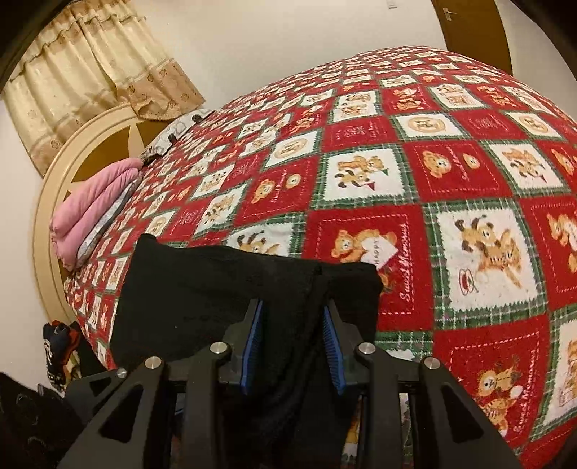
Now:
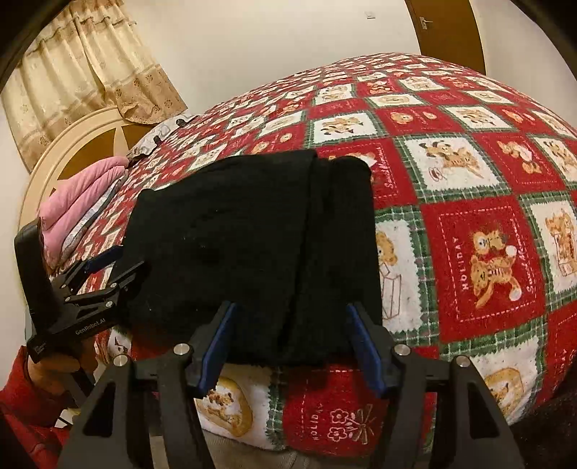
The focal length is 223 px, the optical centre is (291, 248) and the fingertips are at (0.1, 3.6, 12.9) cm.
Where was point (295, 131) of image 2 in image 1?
[304, 171]
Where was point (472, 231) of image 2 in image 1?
[483, 369]
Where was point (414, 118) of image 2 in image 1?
[453, 166]
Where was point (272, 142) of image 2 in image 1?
[277, 185]
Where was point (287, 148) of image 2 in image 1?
[293, 203]
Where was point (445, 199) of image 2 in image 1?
[466, 325]
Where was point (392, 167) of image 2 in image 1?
[414, 264]
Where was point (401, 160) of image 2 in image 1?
[429, 252]
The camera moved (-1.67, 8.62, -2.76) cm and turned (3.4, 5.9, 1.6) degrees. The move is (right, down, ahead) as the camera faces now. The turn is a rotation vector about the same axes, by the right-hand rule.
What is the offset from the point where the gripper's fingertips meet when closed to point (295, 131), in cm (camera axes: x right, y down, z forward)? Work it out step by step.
Match in image 1: (304, 171)
Lens distortion: too large to triangulate
Depth ≈ 27.4 cm
Right of the camera ≈ 0.6 cm
Down from the camera ≈ -16.1 cm
Offset = (right, down, depth) − fingertips = (0.6, -16.1, 27.4) − (0.1, 3.6, 12.9) = (0.5, -19.7, 14.5) cm
Is that point where the fingertips would close? no
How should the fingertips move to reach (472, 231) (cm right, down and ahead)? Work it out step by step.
Match in image 1: (483, 369)
Lens distortion: too large to triangulate
Depth ≈ 11.2 cm
Right of the camera ≈ 12.2 cm
Down from the camera ≈ -1.2 cm
Offset = (right, down, depth) − fingertips = (12.2, -1.2, 11.2) − (0.1, 3.6, 12.9) = (12.1, -4.8, -1.7) cm
Is that point where the fingertips would close? no
